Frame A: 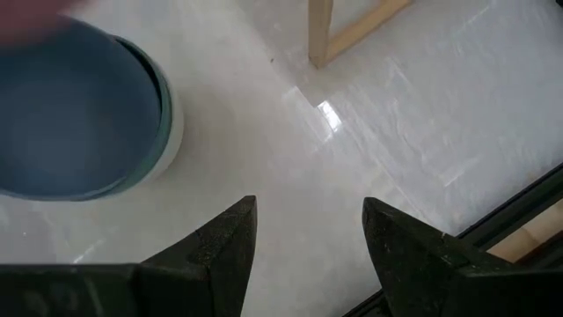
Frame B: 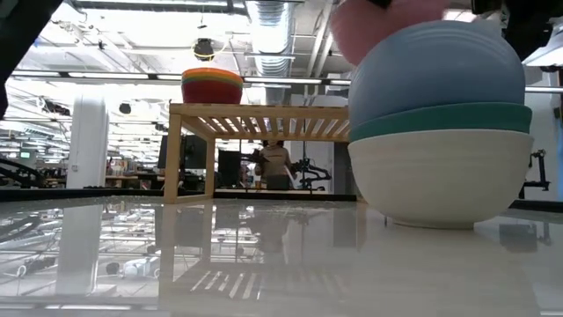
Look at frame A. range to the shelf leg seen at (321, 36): 25.6 centimeters.
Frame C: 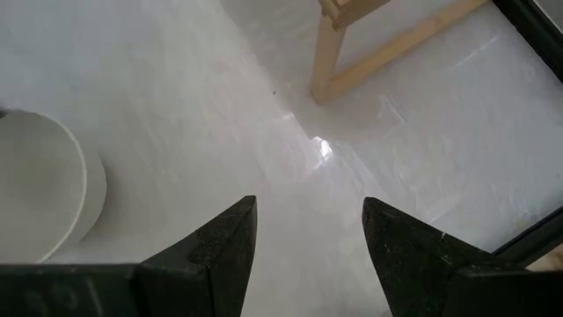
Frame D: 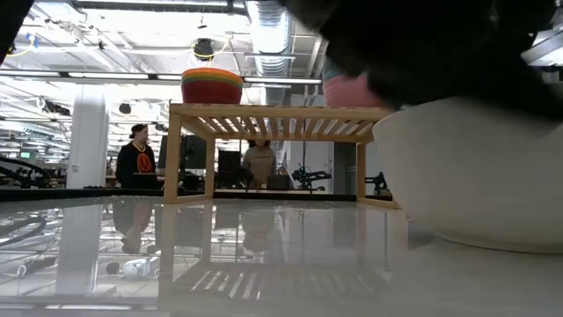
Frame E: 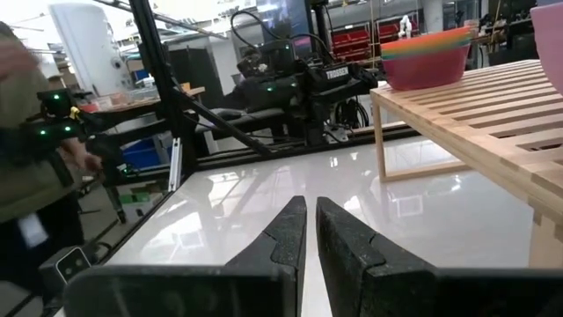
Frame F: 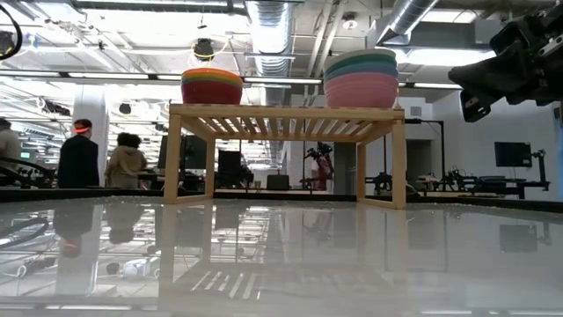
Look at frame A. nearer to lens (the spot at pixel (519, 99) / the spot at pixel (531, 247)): The spot at pixel (531, 247).
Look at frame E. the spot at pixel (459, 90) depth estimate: 33.4 centimeters.
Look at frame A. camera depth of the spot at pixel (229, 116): 32.0 centimeters.
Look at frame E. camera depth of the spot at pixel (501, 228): 34.6 centimeters.
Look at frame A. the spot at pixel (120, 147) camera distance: 21.5 centimeters.
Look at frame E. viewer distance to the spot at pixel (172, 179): 71.9 centimeters.
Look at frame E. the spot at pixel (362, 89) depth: 74.0 centimeters.
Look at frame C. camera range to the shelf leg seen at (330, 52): 23.5 centimeters.
